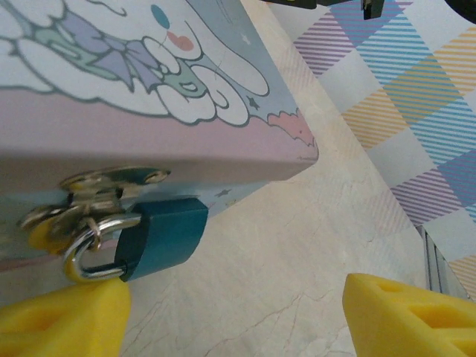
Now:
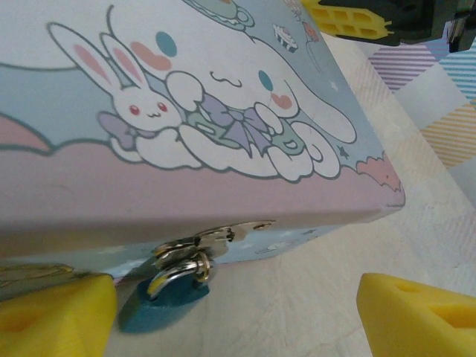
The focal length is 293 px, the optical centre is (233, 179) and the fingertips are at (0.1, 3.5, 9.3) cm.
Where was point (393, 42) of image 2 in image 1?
[310, 4]
